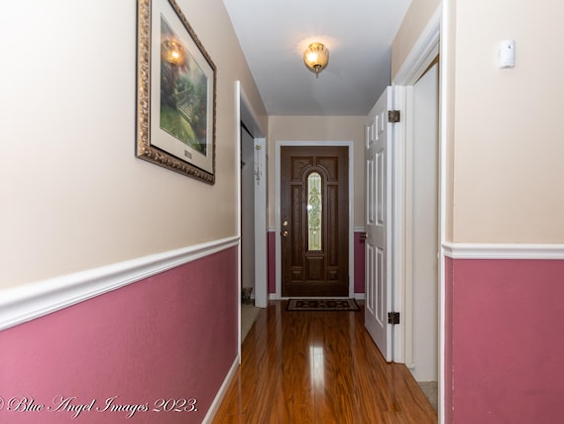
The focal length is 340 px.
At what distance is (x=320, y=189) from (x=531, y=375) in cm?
313

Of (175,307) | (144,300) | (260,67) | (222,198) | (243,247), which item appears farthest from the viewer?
(243,247)

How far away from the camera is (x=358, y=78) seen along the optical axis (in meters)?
3.12

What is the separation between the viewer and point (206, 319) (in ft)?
5.46

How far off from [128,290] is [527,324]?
4.91ft

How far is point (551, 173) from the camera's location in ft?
4.39

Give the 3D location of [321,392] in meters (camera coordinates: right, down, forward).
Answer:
(0.23, 1.06, 2.00)

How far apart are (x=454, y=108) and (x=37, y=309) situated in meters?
1.50

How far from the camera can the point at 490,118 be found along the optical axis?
1.35 metres

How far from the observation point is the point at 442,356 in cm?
148

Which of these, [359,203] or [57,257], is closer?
[57,257]

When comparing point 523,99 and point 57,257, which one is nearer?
point 57,257

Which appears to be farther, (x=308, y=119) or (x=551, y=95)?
(x=308, y=119)

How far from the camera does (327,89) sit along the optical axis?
11.2 feet

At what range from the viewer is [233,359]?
2.24 meters

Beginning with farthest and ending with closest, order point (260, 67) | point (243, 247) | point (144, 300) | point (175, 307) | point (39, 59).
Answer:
point (243, 247) > point (260, 67) > point (175, 307) > point (144, 300) > point (39, 59)

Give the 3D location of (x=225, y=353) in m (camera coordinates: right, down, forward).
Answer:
(-0.33, 0.83, 2.02)

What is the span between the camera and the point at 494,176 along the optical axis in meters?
1.36

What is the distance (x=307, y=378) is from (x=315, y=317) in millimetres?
1336

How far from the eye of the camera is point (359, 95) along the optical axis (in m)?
3.54

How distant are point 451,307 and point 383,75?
2320 mm

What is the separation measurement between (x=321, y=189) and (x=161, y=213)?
3.25 metres

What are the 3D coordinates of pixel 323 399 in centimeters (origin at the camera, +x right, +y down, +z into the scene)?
(24, 106, 193)
